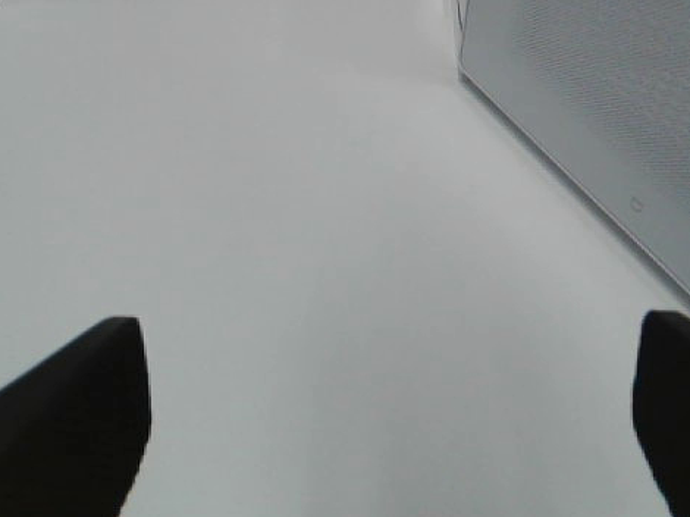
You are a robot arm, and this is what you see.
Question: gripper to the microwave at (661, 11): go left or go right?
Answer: right

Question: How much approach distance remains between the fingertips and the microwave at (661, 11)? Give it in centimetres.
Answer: 25.2

